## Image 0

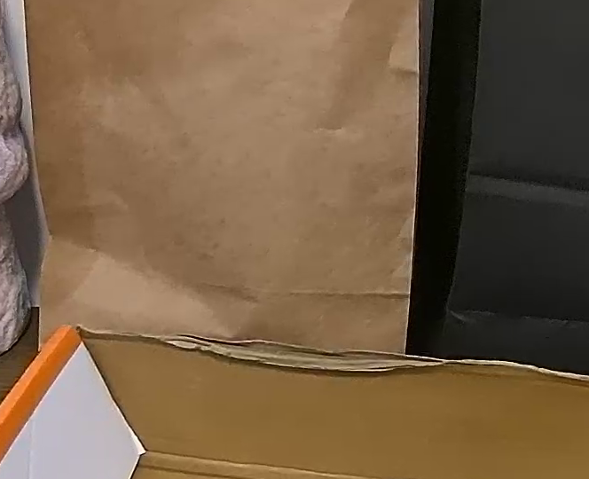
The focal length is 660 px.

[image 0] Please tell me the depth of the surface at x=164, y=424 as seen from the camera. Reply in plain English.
Measured from the camera, the surface at x=164, y=424 is 27.0 centimeters away.
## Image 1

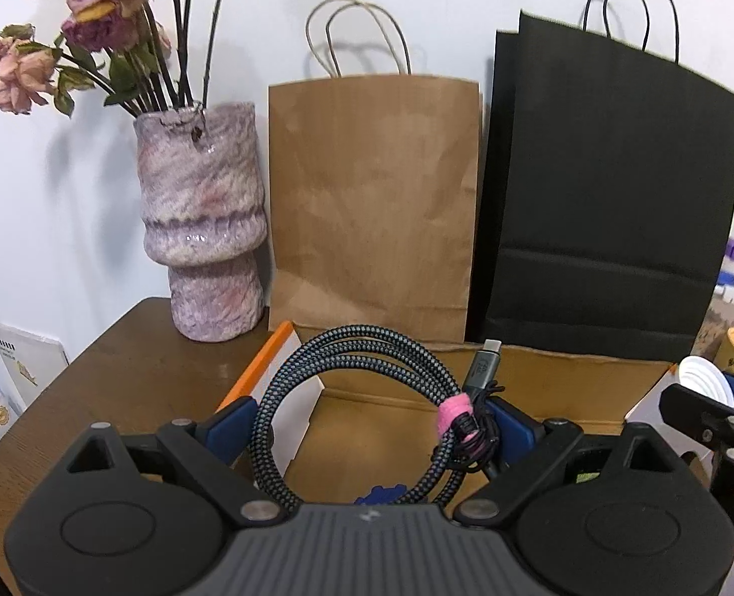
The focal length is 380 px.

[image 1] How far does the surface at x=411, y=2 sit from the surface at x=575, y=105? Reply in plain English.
Measured point to point, the surface at x=575, y=105 and the surface at x=411, y=2 are 20.4 centimeters apart.
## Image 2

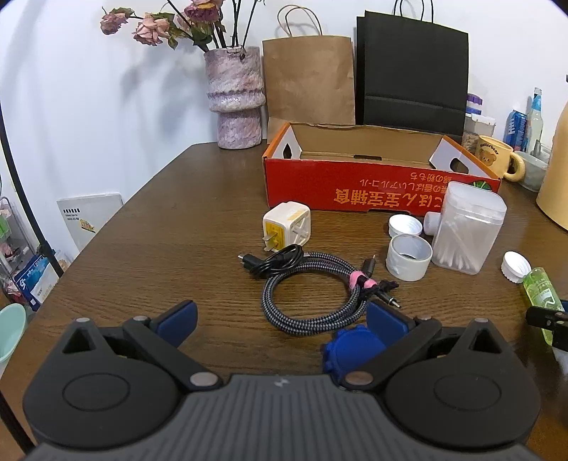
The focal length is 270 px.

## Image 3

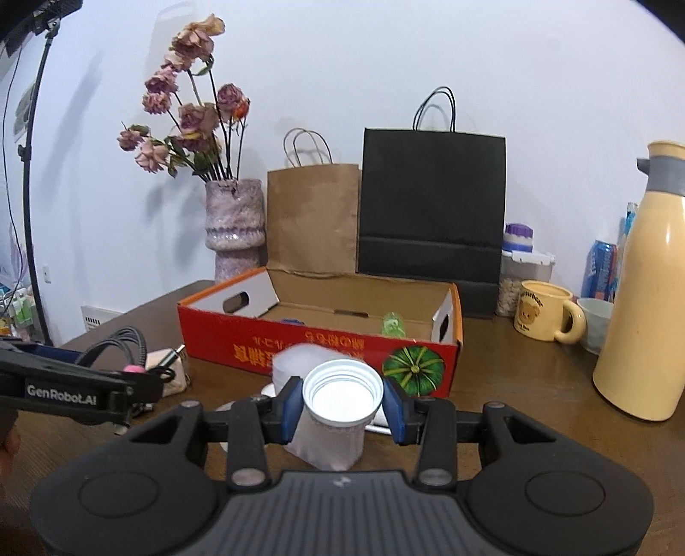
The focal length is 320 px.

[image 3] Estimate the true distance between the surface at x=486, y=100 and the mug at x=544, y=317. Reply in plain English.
Between the surface at x=486, y=100 and the mug at x=544, y=317, the distance is 45.3 centimeters.
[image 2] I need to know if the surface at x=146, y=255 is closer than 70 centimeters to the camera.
Yes.
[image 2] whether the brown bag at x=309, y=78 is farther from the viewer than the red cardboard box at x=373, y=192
Yes.
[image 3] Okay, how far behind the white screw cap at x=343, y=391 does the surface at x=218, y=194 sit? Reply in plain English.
How much farther the surface at x=218, y=194 is than the white screw cap at x=343, y=391 from the camera: 43.5 centimeters.
